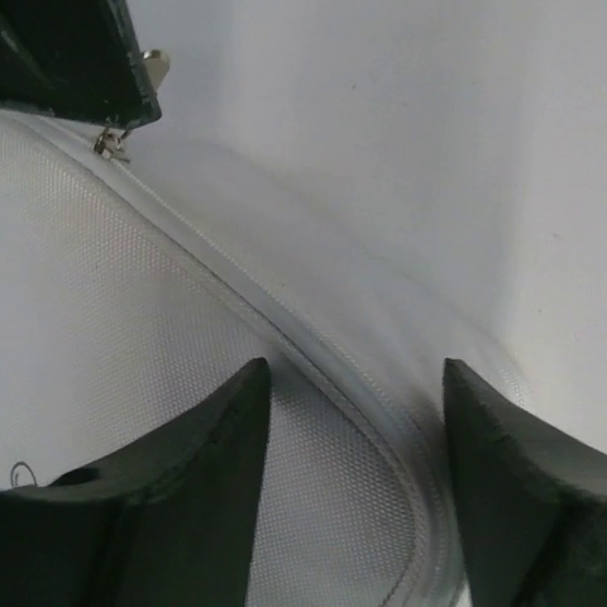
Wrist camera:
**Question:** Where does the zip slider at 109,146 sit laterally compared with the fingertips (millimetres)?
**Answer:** left: 79 mm

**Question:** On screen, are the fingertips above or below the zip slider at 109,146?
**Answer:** below

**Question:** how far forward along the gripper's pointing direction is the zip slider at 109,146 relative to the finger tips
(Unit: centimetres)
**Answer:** about 6.9 cm

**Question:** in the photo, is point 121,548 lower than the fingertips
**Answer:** yes

